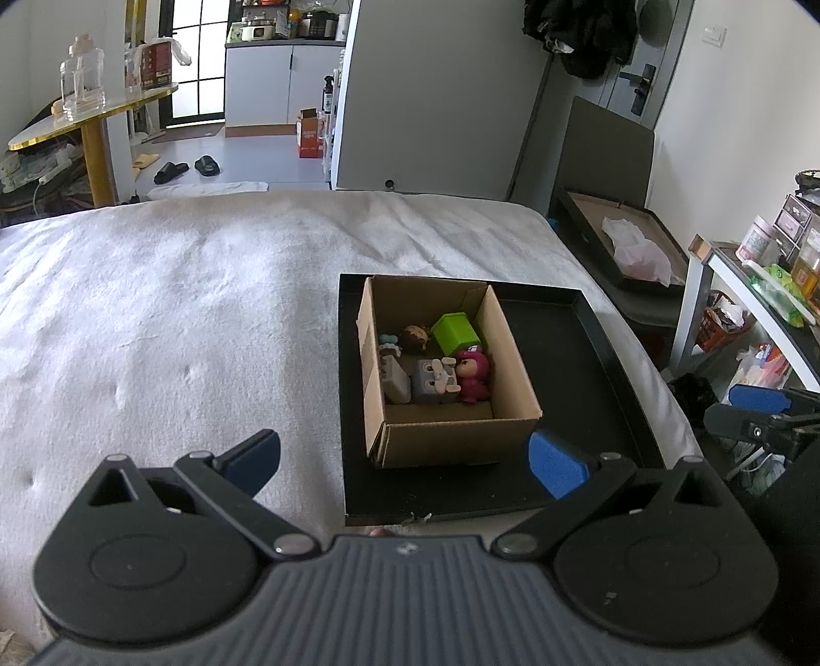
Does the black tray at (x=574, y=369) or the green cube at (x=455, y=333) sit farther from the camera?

The black tray.

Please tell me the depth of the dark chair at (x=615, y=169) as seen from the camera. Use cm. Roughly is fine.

Approx. 96 centimetres.

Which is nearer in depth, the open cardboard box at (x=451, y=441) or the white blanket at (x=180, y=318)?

The open cardboard box.

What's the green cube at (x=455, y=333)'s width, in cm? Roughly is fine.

Approx. 5 centimetres.

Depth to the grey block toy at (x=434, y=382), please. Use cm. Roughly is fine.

Approx. 42 centimetres.

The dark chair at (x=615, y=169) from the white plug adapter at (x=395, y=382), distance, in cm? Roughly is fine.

Approx. 103 centimetres.

